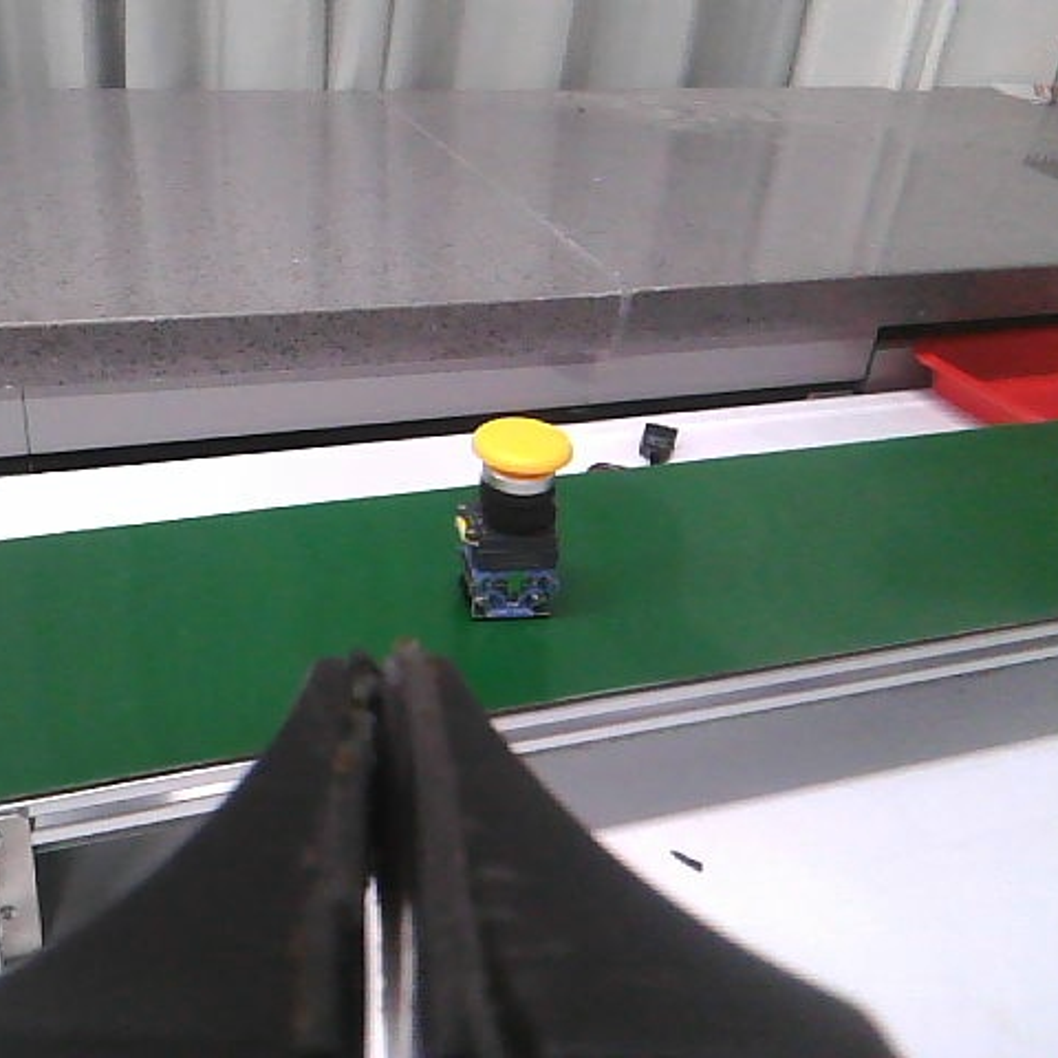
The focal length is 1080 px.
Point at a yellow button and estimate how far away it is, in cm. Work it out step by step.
Position in the image: (516, 446)
Edge pixels: (474, 447), (571, 447)
Apparent size = 571 − 474 = 97 px
True size ≈ 3.7 cm
Depth = focal length × true size ÷ apparent size = 1080 × 3.7 ÷ 97 = 41.2 cm
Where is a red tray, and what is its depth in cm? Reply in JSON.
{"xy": [1010, 375], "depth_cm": 81.7}
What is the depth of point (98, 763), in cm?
35.4
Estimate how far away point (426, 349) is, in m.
0.669
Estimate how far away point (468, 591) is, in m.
0.436
